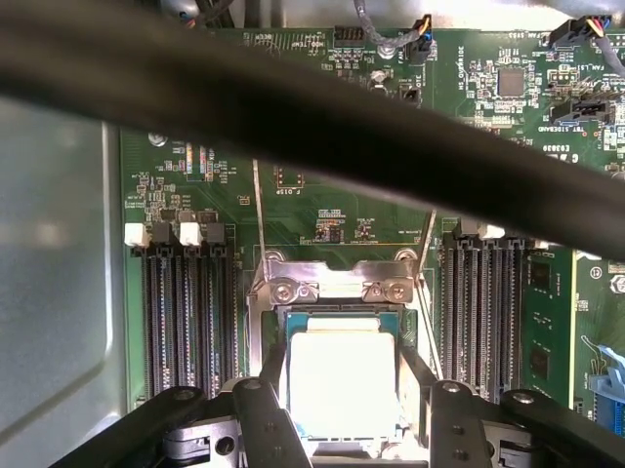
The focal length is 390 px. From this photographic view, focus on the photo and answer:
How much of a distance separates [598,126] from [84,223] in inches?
8.17

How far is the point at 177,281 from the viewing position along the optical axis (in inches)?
6.14

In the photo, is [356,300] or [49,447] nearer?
[49,447]

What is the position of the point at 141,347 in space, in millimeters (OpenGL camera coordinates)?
(-71, -45, -158)

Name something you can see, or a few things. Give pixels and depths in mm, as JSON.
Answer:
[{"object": "cpu", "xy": [342, 381], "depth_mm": 150}]

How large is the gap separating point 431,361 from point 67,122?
0.164m

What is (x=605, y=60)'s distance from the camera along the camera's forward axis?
15.9cm

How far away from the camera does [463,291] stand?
159 millimetres

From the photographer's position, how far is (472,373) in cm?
16.1

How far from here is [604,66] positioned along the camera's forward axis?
15.9 cm

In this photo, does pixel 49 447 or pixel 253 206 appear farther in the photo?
pixel 253 206

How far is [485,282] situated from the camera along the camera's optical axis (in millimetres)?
158

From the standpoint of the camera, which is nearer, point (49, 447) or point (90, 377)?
point (49, 447)

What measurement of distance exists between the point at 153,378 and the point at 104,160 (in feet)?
0.298

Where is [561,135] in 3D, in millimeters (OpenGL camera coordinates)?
(104, 43, -160)

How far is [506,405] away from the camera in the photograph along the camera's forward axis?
100 millimetres

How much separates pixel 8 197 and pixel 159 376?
91mm

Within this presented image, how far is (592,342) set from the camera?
16.5 centimetres
